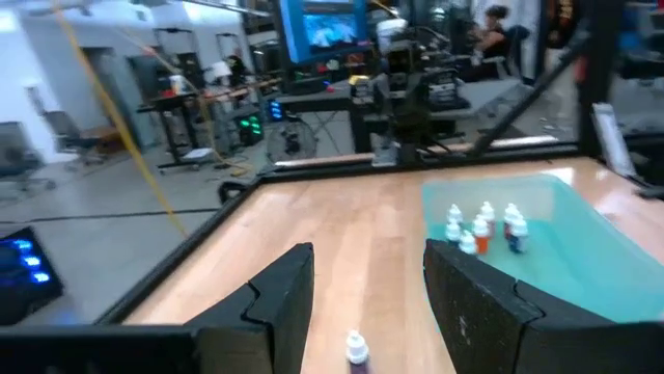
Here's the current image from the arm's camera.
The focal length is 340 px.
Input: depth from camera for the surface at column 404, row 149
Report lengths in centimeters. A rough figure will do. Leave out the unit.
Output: 77
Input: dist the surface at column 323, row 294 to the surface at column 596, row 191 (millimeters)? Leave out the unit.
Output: 474
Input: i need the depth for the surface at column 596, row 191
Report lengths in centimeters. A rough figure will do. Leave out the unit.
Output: 54
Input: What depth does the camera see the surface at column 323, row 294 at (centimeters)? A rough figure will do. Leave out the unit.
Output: 41
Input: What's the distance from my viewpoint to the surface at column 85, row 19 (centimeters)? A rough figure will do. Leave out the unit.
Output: 454
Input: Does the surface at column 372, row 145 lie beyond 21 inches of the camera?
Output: Yes.
